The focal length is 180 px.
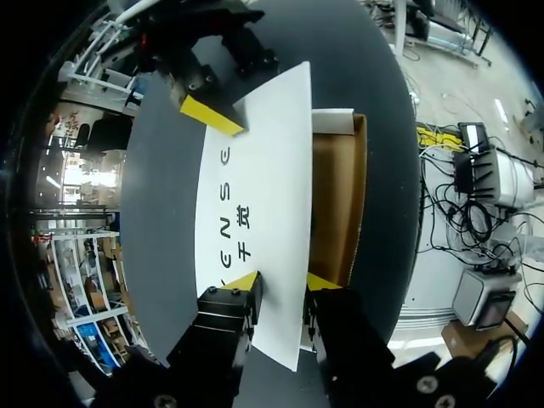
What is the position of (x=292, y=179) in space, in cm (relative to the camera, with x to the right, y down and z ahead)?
(0.7, -1.6, 9.4)

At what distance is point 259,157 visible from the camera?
10.6cm

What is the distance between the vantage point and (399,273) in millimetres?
128

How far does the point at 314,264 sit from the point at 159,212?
28.8cm

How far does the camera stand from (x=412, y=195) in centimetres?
12.5

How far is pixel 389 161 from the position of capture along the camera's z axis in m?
0.134

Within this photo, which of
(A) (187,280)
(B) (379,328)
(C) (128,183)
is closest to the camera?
(B) (379,328)

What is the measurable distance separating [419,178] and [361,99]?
95mm

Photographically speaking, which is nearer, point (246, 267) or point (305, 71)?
point (305, 71)

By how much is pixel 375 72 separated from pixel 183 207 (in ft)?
1.030

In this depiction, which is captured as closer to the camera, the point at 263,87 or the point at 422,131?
the point at 263,87

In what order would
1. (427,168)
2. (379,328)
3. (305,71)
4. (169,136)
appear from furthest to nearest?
(427,168)
(169,136)
(379,328)
(305,71)

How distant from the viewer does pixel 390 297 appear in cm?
13.0

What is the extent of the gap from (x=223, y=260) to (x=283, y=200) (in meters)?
0.072

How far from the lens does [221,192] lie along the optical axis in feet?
0.424

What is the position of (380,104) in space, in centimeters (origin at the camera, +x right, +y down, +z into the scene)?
(9.9, -10.4, 13.3)

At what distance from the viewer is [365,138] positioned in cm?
11.4

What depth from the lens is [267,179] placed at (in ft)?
0.340

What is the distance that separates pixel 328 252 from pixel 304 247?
0.070 m

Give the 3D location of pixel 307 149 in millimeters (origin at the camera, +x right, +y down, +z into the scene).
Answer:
(14, -31, 88)

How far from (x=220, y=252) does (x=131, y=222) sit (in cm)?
41.4

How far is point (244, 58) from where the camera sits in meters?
0.090

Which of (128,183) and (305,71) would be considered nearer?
(305,71)
